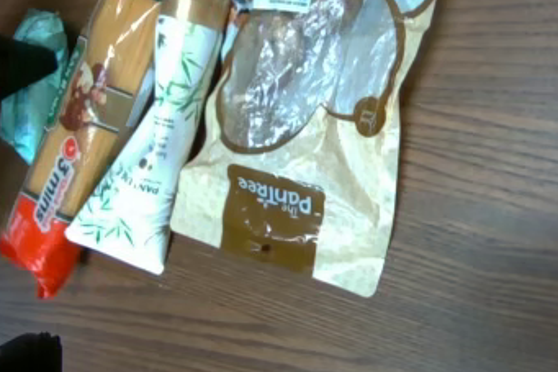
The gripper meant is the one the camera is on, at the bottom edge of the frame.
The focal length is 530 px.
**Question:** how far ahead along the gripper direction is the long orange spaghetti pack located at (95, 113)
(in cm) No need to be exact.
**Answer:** 27 cm

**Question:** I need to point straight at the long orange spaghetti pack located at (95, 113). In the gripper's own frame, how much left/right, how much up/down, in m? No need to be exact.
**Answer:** left: 0.15 m, down: 0.04 m

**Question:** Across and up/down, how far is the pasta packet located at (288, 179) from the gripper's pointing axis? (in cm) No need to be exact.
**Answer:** left: 2 cm, down: 8 cm

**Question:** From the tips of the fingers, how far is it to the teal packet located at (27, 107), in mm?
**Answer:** 425 mm

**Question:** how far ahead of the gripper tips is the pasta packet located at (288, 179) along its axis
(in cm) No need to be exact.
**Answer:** 24 cm

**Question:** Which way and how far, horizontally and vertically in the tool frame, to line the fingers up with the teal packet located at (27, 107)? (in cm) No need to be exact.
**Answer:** left: 24 cm, down: 6 cm

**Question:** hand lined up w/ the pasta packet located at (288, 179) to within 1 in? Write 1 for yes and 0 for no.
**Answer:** 0

